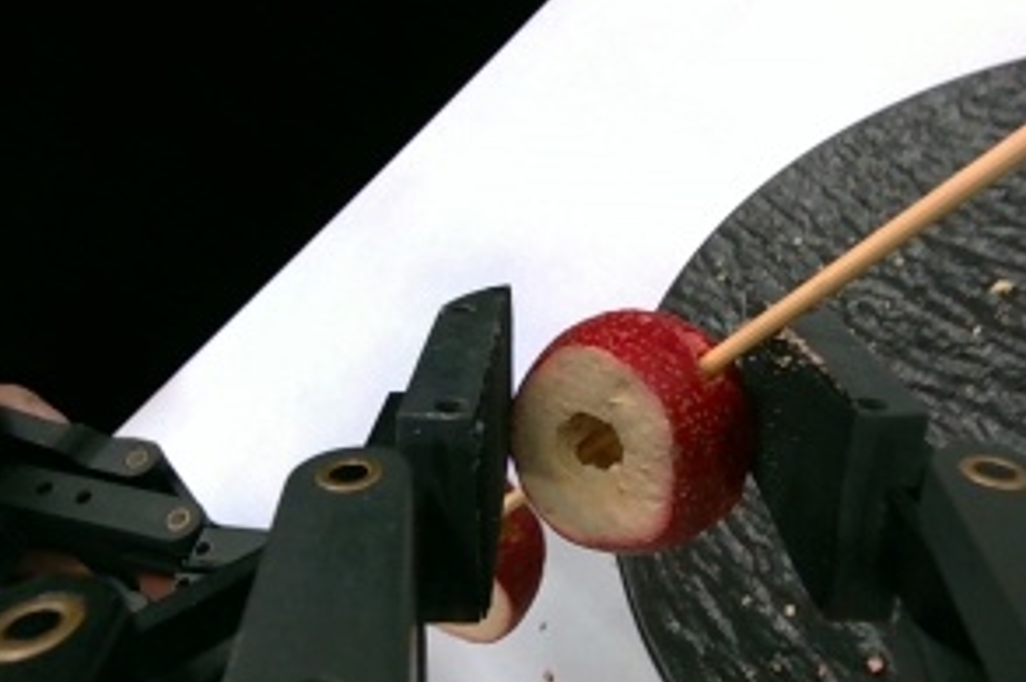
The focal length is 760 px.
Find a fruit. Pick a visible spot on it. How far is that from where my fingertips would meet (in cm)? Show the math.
Where the fingertips would meet: at (633, 354), depth ≈ 11.2 cm
Fruit: at (628, 424), depth ≈ 8.9 cm
Ahead = object depth - fingertip depth = 8.9 - 11.2 = -2.3 cm
Right of the fingertips ≈ -0.2 cm
Down from the fingertips ≈ 0.7 cm
Total distance = √(ahead² + right² + down²) = √((-2.3)² + (-0.2)² + 0.7²) = 2.4 cm
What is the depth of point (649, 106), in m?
0.357
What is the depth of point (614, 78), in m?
0.394
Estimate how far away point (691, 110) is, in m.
0.336
